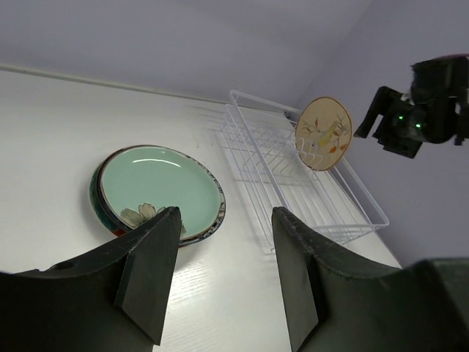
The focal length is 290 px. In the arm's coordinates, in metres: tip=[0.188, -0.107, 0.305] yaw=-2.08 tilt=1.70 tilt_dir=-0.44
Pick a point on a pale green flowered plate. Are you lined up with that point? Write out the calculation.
Pale green flowered plate: at (157, 183)
Where the gripper would land if lowered straight down: below the image
Gap right in the image ~ -0.009 m
Gap up in the image ~ 0.265 m
Image right, in the arm's axes = (cos(yaw), sin(yaw)) = (cos(-2.08), sin(-2.08)) = (-0.487, -0.873)
Image up, in the arm's axes = (-sin(yaw), cos(yaw)) = (0.873, -0.487)
Move = gap right * image right + gap up * image up = -0.009 * (-0.487, -0.873) + 0.265 * (0.873, -0.487) = (0.236, -0.121) m
Goal = tip + move = (0.188, -0.107) + (0.236, -0.121) = (0.424, -0.228) m
Distance to move = sqrt(0.236**2 + (-0.121)**2) = 0.265 m
Lined up (within 0.02 m)? 0.265 >= 0.02, so no
